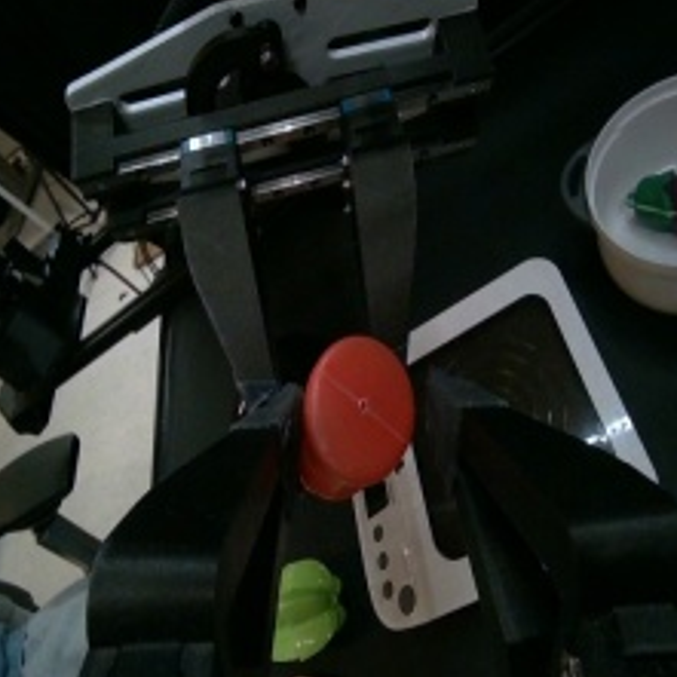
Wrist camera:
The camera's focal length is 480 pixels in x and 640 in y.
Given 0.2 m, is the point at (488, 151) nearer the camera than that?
Nope

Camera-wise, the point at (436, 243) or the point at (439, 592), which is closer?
In the depth comparison of the point at (436, 243) and the point at (439, 592), the closer one is the point at (439, 592).

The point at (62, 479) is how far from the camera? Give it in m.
From the viewpoint of this photo, the point at (62, 479) is 0.631 m away.

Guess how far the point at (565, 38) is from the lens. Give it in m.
The depth of the point at (565, 38) is 0.411 m.

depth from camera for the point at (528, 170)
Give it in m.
Seen from the camera, the point at (528, 170) lies at a depth of 0.370 m.

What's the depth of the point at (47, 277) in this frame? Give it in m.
The z-distance from the camera to the point at (47, 277) is 0.611 m.

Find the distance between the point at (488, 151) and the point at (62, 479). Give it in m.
The point at (488, 151) and the point at (62, 479) sit about 0.597 m from each other.

